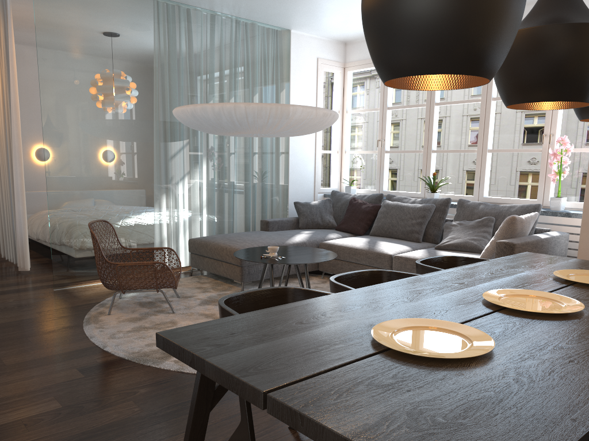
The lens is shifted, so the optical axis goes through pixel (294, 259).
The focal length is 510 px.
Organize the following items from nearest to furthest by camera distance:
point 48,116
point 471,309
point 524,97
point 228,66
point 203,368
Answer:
1. point 203,368
2. point 524,97
3. point 471,309
4. point 48,116
5. point 228,66

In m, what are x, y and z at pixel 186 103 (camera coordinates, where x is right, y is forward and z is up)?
(-1.14, 5.35, 1.63)

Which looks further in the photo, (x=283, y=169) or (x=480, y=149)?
(x=283, y=169)

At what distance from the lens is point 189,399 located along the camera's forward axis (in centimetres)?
260

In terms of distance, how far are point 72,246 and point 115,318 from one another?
1.29 m

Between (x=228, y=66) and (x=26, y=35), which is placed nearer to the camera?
(x=228, y=66)

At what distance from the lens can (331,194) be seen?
641cm

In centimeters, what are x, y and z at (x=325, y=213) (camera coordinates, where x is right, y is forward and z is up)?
(37, 611, 54)

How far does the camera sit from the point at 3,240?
5.98m

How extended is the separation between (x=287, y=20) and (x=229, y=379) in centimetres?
538

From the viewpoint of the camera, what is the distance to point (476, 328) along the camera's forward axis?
1649 millimetres

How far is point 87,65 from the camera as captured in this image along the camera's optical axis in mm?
4652

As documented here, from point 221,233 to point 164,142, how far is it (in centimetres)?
121

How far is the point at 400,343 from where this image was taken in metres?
1.49

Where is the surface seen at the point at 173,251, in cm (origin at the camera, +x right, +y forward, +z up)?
(-108, 454, 7)

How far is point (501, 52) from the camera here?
124cm

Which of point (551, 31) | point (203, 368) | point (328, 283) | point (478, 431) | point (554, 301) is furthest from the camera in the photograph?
point (328, 283)

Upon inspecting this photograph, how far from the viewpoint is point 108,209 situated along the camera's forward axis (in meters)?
4.97

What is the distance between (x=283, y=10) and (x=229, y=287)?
9.76 ft

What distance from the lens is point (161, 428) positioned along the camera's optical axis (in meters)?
2.32

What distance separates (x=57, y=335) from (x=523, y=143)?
201ft

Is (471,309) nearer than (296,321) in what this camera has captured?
No

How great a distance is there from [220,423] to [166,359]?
0.87 meters
